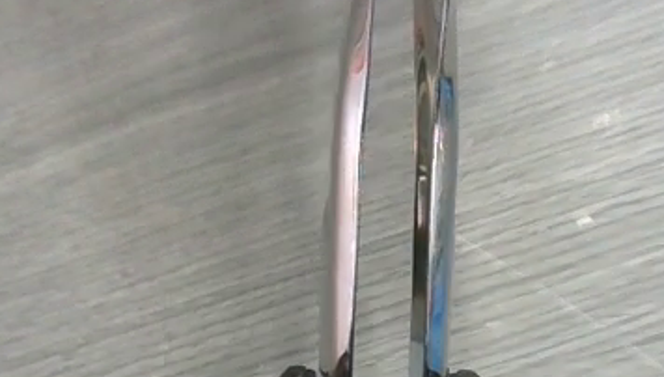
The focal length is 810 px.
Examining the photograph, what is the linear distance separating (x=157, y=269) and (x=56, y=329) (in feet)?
0.096

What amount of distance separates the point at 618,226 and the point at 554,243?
0.015 meters

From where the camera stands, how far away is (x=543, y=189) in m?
0.180

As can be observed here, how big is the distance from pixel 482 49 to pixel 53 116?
0.302ft

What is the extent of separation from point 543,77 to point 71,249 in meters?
0.111

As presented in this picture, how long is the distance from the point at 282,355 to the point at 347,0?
8.2cm

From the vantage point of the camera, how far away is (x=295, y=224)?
18.3 centimetres

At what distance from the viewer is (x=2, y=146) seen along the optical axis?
18.1cm

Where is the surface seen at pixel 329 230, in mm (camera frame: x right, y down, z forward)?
(0, 10, 180)

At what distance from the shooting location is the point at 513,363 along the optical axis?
190 mm

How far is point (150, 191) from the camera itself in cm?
18.3

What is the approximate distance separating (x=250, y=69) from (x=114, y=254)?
0.053 metres

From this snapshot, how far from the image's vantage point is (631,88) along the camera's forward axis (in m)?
0.174

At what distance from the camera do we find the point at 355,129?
17.4 centimetres

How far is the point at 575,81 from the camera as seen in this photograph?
0.174m

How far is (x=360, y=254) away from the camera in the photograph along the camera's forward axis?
18.4cm

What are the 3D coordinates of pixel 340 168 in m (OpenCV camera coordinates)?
(0.002, -0.004, 0.176)

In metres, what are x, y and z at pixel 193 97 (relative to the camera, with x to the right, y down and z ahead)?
(-0.029, -0.019, 0.177)
